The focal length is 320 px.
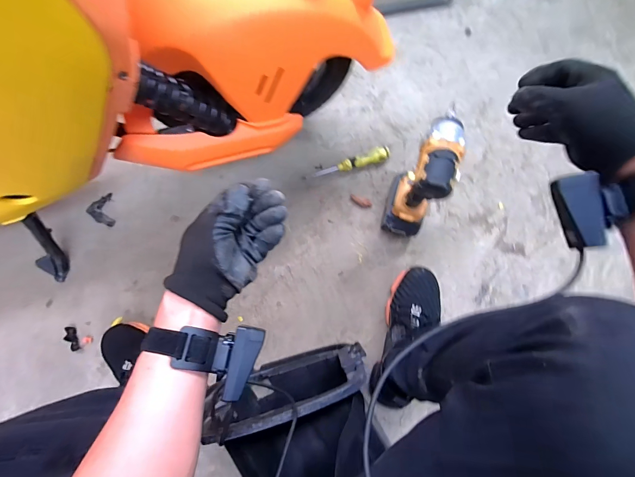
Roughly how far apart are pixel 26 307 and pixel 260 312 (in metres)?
0.527

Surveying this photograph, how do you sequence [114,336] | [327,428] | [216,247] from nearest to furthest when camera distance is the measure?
1. [216,247]
2. [327,428]
3. [114,336]

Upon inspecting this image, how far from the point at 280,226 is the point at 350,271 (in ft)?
1.299

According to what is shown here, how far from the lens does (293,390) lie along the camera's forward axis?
599 millimetres

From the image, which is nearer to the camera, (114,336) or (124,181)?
(114,336)

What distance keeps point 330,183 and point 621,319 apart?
0.586 meters

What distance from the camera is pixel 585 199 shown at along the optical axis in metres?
0.289

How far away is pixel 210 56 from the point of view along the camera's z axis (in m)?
0.402

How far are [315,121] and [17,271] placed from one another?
766mm

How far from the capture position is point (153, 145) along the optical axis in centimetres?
48.0

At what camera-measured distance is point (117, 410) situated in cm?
25.7

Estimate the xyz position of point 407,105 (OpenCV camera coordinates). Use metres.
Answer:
(0.220, -0.325, 0.778)

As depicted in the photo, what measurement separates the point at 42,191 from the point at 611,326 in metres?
0.712

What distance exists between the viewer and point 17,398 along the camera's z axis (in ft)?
2.135

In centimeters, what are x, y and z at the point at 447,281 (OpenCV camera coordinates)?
(28.0, 9.2, 68.5)

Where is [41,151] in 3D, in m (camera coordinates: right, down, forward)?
(-0.373, -0.118, 0.429)

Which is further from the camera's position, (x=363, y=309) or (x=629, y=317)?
(x=363, y=309)

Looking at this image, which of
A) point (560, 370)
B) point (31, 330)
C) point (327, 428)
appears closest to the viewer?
point (560, 370)

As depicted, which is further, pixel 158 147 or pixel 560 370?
pixel 158 147

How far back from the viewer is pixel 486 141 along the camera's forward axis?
2.497 feet

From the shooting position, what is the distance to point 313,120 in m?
0.760

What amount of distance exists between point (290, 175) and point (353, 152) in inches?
6.35

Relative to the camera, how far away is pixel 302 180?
740mm
